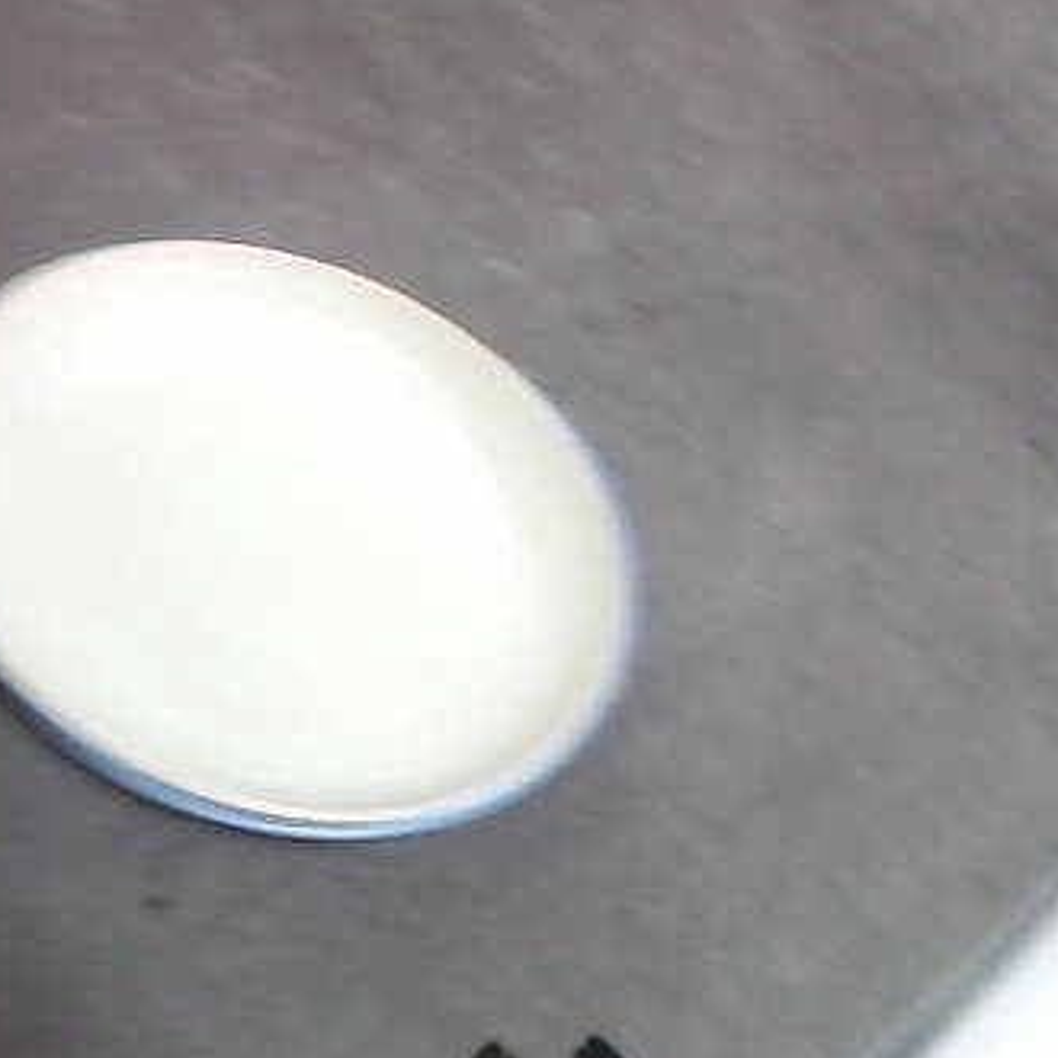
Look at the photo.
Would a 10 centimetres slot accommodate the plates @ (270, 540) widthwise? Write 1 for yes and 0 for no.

0

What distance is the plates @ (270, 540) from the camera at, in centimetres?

44.4

